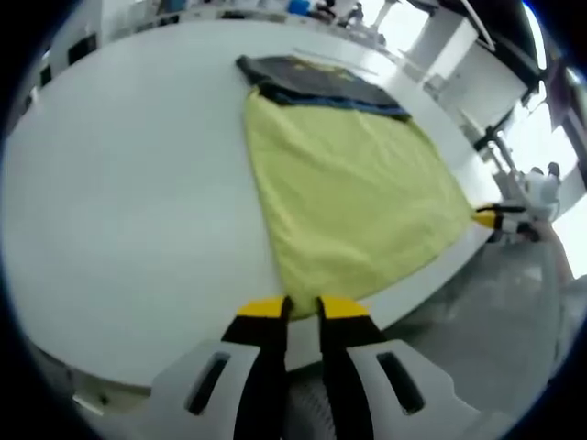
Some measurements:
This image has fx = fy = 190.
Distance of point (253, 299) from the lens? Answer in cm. About 11.7 centimeters.
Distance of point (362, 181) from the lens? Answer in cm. About 19.3 centimeters.
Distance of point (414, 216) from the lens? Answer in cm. About 19.5 centimeters.
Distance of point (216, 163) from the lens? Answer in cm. About 15.5 centimeters.
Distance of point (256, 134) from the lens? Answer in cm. About 17.7 centimeters.
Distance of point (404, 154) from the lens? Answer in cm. About 25.4 centimeters.
